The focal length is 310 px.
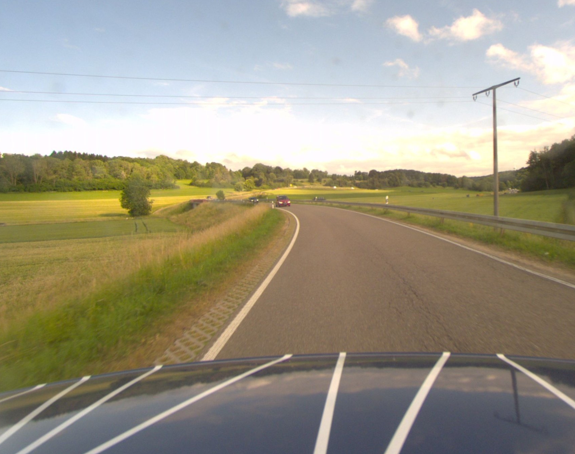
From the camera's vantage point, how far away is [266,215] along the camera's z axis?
89.4 ft

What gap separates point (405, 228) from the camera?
13092 millimetres

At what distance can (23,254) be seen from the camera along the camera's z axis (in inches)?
1610

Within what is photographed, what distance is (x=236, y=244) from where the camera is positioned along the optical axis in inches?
507

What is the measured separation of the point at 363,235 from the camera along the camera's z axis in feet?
39.2

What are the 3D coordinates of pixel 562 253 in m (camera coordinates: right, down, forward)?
(27.44, 2.86, 26.66)

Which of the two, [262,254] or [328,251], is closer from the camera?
[328,251]

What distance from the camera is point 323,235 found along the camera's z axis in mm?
12798

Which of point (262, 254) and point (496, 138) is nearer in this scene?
point (262, 254)

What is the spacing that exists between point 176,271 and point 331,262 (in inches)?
160

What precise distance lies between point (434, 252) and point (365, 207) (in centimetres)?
1962

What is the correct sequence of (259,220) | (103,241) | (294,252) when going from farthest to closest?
1. (103,241)
2. (259,220)
3. (294,252)

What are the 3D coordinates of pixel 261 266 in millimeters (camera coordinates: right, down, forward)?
(-565, 974, 8053)

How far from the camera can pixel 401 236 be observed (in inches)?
429

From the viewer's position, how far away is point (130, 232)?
207 feet

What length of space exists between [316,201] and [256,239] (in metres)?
35.0

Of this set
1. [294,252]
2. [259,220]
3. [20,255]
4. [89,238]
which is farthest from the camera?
[89,238]

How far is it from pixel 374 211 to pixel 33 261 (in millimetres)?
31338

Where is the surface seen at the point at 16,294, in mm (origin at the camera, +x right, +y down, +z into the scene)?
(-15123, 3670, 21168)

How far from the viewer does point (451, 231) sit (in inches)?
410

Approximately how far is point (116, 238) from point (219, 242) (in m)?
49.1

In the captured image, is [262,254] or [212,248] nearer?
[262,254]

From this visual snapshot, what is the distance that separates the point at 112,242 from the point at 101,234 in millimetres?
15658
